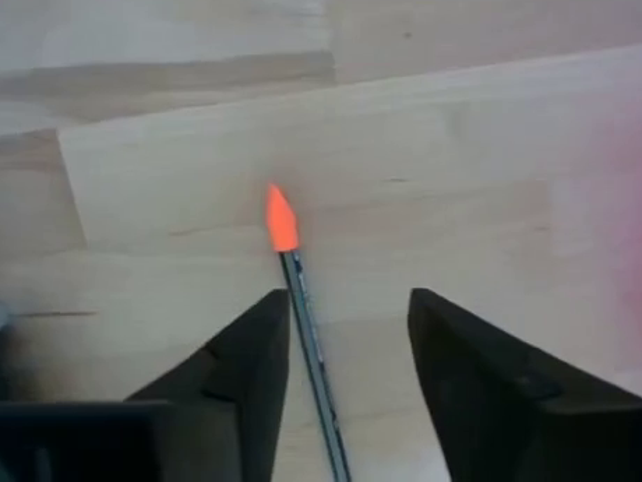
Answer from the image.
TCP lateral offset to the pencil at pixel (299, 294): 0.013m left
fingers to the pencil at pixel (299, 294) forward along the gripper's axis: 0.074m
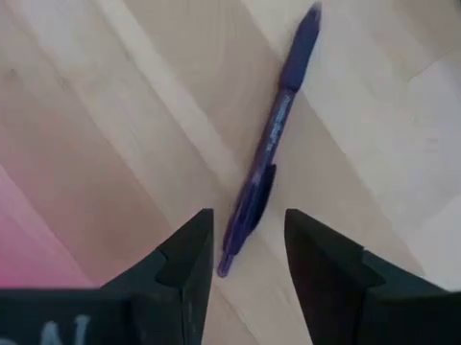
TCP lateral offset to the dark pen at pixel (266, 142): 0.011m right
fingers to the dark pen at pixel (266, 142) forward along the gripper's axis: 0.054m
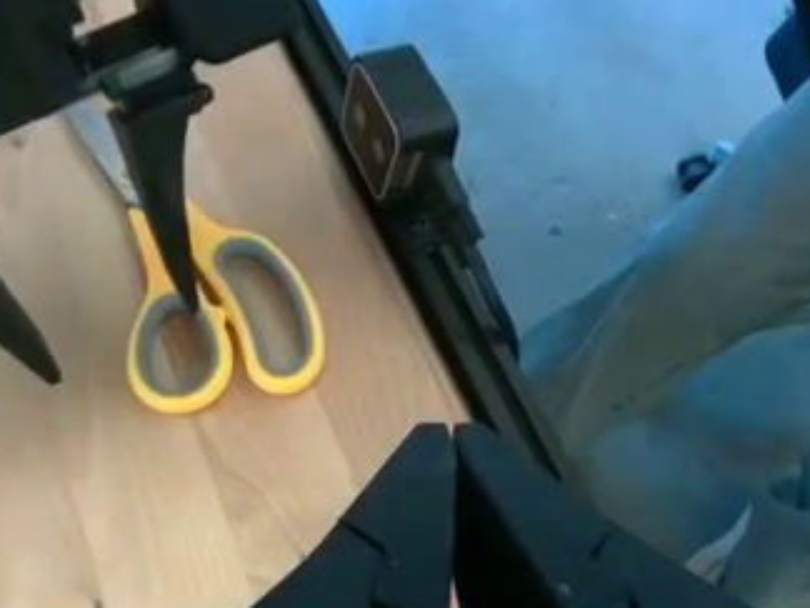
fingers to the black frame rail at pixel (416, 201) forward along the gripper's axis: 0.233m
